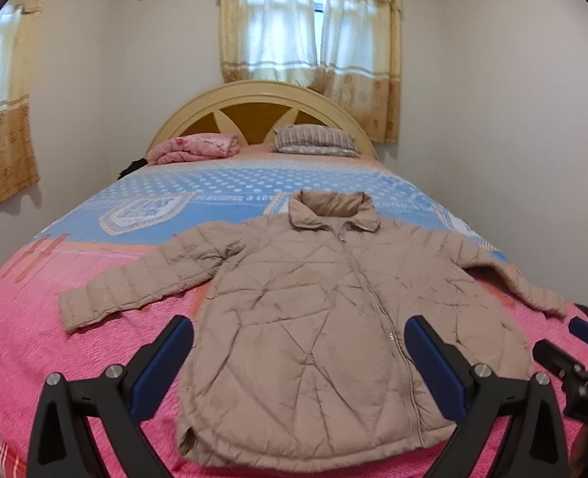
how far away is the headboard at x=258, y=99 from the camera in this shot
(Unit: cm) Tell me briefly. The headboard at x=258, y=99 sits 173.7 centimeters from the camera.
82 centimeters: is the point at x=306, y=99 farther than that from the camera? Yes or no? yes
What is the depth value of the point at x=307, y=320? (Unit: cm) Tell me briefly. In this image, the depth of the point at x=307, y=320 is roughly 32.3 centimeters.
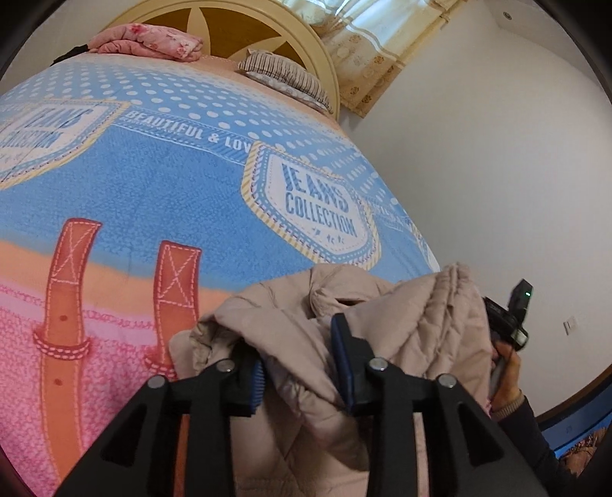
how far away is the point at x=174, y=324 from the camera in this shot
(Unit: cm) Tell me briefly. The point at x=174, y=324 sits 17.8 centimeters from the camera.
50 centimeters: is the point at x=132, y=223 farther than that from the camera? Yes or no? no
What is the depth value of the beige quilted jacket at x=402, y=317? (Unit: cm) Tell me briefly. In this image, the depth of the beige quilted jacket at x=402, y=317 is roughly 12.2 centimeters.
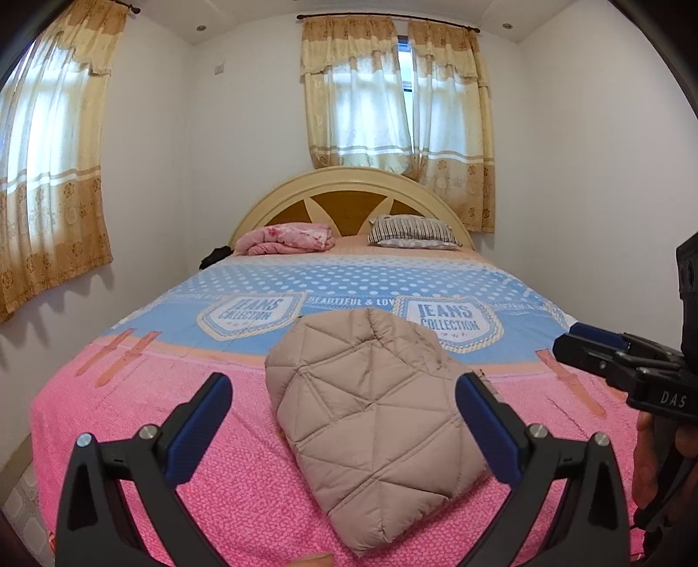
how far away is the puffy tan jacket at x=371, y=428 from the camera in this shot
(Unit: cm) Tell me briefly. The puffy tan jacket at x=371, y=428 sits 23.7 centimeters from the camera.
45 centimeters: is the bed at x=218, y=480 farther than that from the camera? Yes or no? no
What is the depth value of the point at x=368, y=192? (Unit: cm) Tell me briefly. In this image, the depth of the point at x=368, y=192 is roughly 186.8 centimeters.
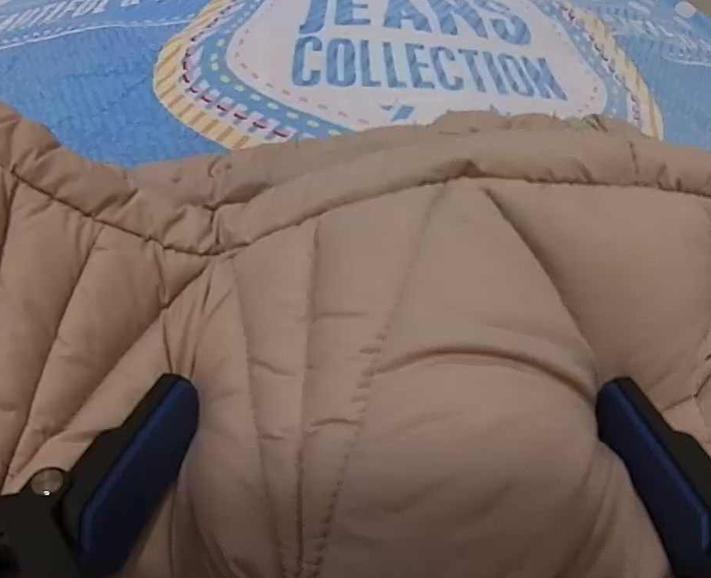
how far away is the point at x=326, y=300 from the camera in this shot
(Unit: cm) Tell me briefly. The point at x=326, y=300 sits 10.0 centimeters from the camera.
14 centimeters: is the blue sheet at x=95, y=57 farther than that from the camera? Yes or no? yes
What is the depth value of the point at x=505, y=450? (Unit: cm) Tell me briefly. In this image, the depth of the point at x=505, y=450 is roughly 7.6 centimeters.
